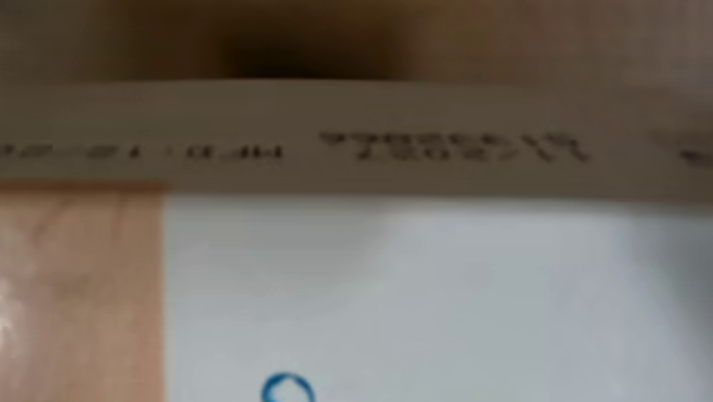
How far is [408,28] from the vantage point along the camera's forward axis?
9.8 cm

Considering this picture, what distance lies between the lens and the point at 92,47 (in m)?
0.10

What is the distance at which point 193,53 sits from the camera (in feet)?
0.32

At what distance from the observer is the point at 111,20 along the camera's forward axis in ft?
0.31

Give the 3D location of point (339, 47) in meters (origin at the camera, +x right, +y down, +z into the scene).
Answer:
(-0.003, -0.023, 0.098)

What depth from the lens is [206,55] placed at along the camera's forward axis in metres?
0.10

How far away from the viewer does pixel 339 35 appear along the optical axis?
0.10m

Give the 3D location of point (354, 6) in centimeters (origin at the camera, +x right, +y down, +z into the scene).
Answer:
(-0.1, -2.9, 9.6)

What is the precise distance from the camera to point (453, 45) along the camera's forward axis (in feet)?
0.32

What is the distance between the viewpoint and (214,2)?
95mm

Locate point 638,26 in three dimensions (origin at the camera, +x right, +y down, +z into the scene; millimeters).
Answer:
(41, -26, 99)

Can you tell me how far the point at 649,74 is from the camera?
0.10 metres

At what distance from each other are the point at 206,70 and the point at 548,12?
52 mm
